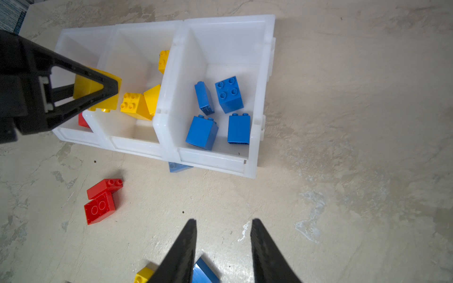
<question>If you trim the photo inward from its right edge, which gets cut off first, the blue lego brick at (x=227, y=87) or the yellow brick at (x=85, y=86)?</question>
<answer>The blue lego brick.</answer>
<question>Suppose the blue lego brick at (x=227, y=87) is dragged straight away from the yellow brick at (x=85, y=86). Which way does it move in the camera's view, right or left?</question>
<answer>Right.</answer>
